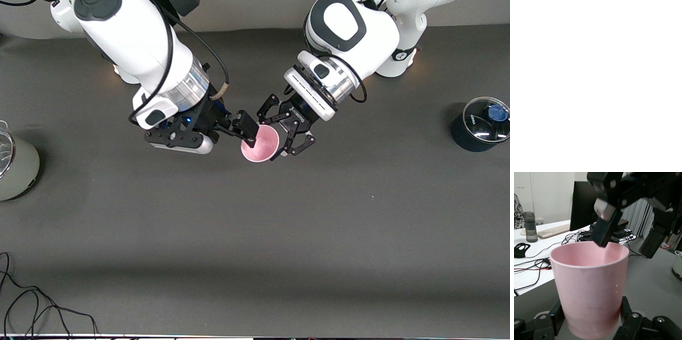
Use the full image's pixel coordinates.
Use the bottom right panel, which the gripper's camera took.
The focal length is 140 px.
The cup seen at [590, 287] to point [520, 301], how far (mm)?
633 millimetres
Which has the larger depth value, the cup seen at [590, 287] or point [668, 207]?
point [668, 207]
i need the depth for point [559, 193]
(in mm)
2383 millimetres
